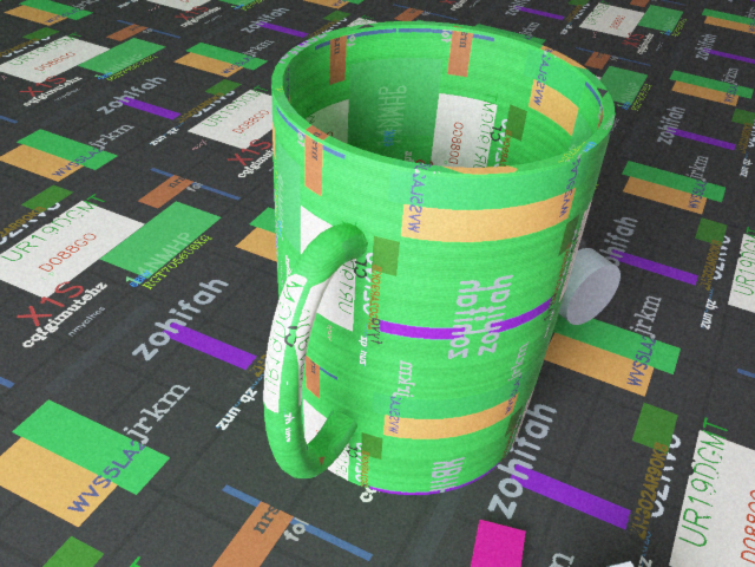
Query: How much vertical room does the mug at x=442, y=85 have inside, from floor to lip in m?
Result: 0.12
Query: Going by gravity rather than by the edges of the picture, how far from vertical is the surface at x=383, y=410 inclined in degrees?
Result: 2
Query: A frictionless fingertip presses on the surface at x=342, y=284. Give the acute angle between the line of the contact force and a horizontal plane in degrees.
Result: 1
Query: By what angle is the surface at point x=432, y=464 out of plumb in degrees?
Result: 3
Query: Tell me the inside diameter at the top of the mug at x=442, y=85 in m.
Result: 0.09
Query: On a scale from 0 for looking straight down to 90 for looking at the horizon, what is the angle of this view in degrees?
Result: 51
